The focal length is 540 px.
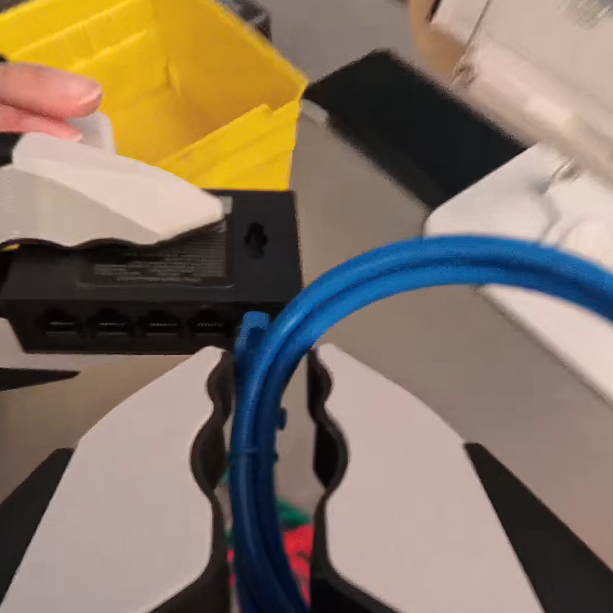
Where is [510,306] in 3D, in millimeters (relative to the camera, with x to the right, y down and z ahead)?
(146, 4, 401)

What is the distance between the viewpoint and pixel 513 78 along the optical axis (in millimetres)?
312

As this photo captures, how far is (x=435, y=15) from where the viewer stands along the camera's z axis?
341 mm

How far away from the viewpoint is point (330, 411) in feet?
0.337

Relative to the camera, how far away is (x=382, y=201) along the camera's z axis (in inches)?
18.38

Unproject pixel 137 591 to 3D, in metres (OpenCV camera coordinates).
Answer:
(-0.022, 0.037, 0.064)

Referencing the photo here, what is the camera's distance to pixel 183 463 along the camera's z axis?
8.8cm

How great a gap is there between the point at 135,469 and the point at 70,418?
298 millimetres

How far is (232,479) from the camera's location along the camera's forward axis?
0.122 meters

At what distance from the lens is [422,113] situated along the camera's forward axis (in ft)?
1.733

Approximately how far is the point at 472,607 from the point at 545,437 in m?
0.316

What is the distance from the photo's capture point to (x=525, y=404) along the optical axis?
1.181 ft

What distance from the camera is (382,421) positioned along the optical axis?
0.101 m

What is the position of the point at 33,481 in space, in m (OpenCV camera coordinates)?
(-0.045, 0.029, 0.082)

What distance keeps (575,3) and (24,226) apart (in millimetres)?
276
